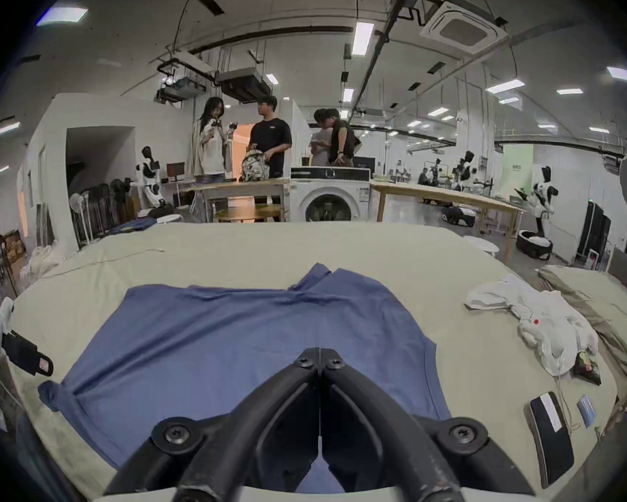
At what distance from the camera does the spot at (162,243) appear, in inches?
Its depth is about 28.7 inches.

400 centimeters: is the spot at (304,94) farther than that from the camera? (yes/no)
yes

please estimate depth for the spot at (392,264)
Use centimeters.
I'd estimate 57.4 centimeters.

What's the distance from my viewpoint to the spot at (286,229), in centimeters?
About 90.2 centimeters.

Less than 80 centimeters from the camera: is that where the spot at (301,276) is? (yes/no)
yes

